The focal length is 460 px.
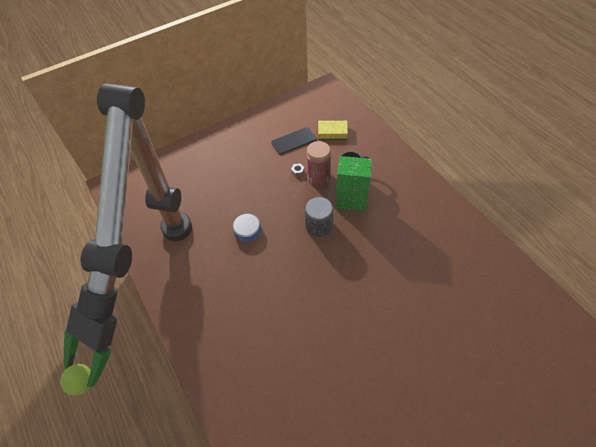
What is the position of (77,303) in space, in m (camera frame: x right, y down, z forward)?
(-0.480, 0.174, 1.002)

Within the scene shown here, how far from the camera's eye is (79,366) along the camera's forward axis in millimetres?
1016

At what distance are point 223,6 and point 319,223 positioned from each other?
858 millimetres

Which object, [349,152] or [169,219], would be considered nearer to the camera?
[169,219]

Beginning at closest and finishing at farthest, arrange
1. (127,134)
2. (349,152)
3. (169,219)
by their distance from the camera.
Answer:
(127,134) → (169,219) → (349,152)

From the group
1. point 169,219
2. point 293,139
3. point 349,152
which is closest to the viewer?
point 169,219

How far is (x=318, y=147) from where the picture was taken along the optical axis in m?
1.419

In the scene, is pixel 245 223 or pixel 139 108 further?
pixel 245 223

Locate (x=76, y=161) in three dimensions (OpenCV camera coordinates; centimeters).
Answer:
(-82.2, -23.1, 170.9)

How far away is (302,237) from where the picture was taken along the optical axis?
1.396 metres

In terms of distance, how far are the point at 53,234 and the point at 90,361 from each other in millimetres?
785

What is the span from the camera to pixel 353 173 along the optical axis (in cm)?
131.5

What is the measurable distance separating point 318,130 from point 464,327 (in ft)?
2.632

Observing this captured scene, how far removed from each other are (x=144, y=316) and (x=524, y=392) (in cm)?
164.8

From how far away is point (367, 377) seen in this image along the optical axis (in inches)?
45.43

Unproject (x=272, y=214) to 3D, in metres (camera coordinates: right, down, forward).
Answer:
(-0.081, -0.027, 1.447)

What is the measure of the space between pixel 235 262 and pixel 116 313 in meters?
1.114

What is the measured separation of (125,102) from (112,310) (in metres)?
0.445

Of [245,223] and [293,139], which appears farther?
[293,139]

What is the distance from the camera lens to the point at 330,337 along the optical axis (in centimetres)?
121.6

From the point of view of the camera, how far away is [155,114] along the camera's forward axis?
1.752 meters

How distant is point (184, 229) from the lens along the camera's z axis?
4.549ft

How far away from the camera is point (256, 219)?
4.582 feet
